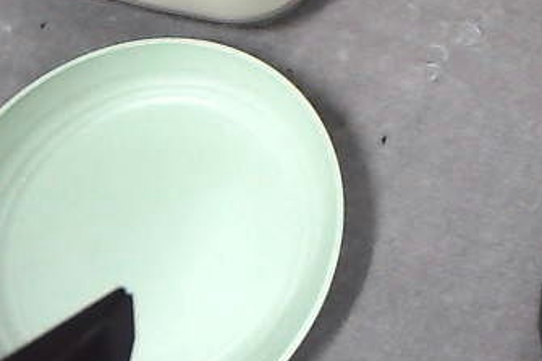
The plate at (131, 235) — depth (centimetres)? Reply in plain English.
35.9 cm, roughly.
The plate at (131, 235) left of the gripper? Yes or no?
yes
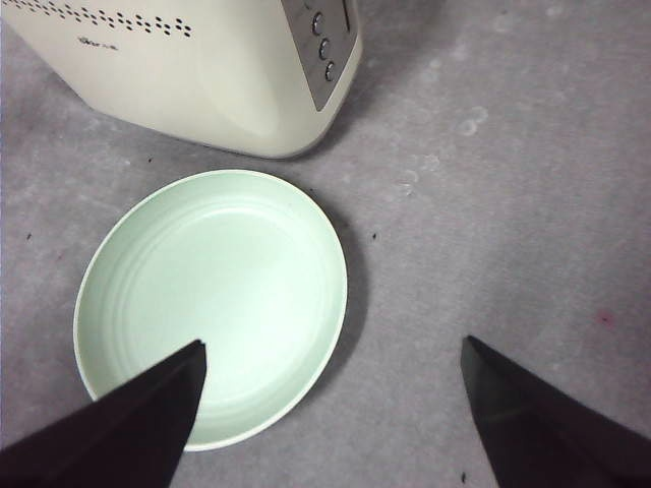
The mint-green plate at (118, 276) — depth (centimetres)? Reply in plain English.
35.5 cm, roughly.
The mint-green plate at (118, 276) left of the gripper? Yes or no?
yes
